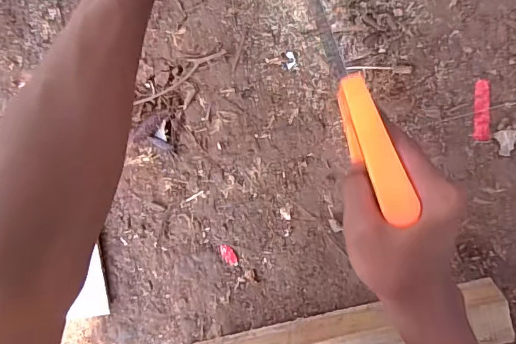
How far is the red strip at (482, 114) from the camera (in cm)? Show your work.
Endpoints: (482, 79), (482, 141)
Physical span ≈ 6.1 cm
Apparent span = 141 − 79 = 62 px
Focal length ≈ 440 px
Depth = focal length × physical span ÷ apparent span = 440 × 6.1 ÷ 62 = 43.3 cm
